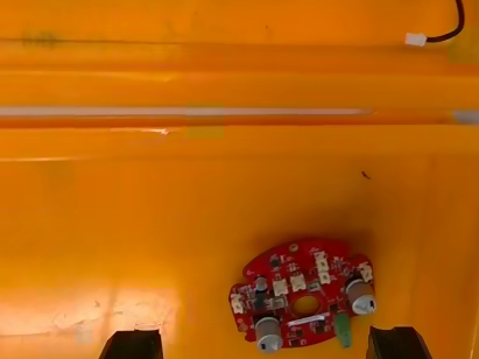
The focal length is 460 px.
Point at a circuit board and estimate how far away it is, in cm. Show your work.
Pixel: (300, 293)
Opposite edges: (229, 298), (372, 289)
Size in pixels = sqrt((372 - 229)^2 + (298 - 289)^2) = 143 px
Physical size: about 8.7 cm
Distance = focal length * physical size / size in pixels = 460 * 8.7 / 143 = 28.0 cm
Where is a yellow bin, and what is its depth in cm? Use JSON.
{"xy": [84, 238], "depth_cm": 26.8}
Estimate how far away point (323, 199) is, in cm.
28.0
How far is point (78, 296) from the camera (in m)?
0.278
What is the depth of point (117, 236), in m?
0.270
